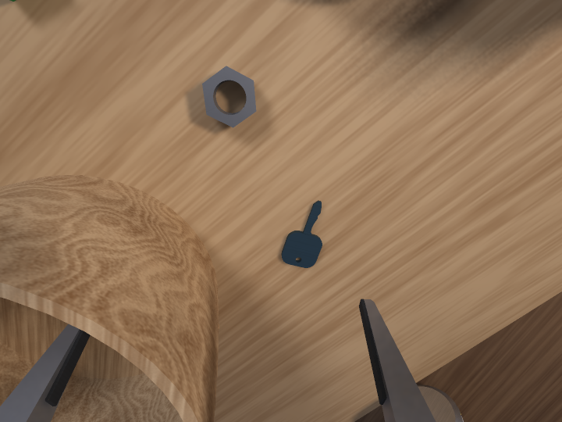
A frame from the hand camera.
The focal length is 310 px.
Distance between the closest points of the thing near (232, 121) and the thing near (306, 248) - 6.6 centimetres
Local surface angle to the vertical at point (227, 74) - 90°
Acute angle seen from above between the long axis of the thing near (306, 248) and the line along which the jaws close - 72°
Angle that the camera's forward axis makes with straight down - 22°
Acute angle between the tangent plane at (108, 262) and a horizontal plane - 88°
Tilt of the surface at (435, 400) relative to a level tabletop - 90°
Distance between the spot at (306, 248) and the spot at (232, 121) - 9.4 centimetres
